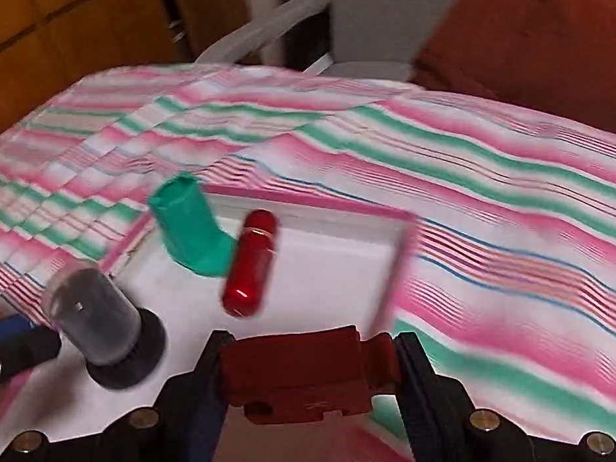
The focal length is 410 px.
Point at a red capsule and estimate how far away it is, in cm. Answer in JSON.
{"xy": [253, 261], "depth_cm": 23.3}
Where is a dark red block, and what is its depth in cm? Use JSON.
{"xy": [302, 377], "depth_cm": 9.8}
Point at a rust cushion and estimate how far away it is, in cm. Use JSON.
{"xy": [606, 37], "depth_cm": 31.8}
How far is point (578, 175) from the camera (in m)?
0.270
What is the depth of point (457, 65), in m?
0.436
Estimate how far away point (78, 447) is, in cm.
6.6
